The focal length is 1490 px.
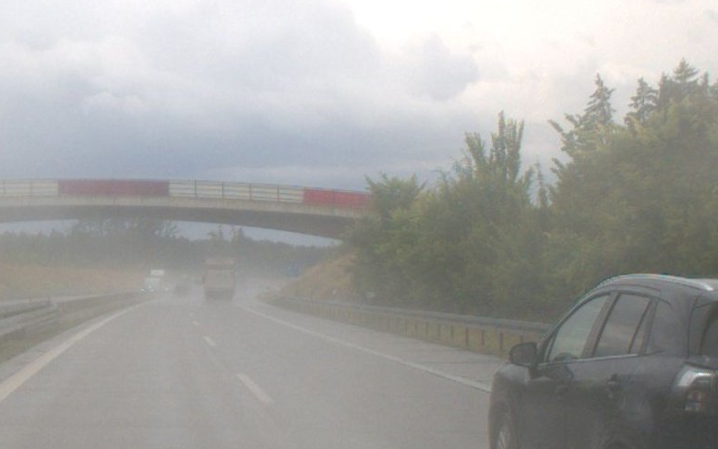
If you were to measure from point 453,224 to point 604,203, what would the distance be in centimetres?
2171

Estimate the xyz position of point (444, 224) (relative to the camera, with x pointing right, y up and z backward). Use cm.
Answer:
(327, -3, -5940)

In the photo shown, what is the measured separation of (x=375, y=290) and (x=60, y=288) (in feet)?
62.1

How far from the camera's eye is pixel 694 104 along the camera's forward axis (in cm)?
3467

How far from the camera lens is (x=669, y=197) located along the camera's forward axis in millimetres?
34309

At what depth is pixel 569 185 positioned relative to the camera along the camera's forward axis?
1665 inches

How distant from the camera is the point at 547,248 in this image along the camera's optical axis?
153ft

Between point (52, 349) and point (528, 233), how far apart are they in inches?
733

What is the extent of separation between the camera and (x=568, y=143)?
42.5 m

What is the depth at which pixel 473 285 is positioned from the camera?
54.2m

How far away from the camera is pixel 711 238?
106 ft

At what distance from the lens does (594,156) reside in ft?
123

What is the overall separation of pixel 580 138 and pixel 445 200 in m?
17.1

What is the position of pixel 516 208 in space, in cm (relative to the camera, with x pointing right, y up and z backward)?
(505, 49, -4954)

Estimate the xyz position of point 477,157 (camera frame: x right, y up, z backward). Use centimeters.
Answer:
(403, 218, -5268)

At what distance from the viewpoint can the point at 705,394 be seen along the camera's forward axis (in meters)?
6.10
